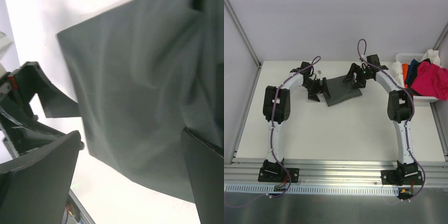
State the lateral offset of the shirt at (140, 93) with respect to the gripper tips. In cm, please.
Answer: 1.1 right
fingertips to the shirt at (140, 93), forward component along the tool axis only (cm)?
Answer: 5.7
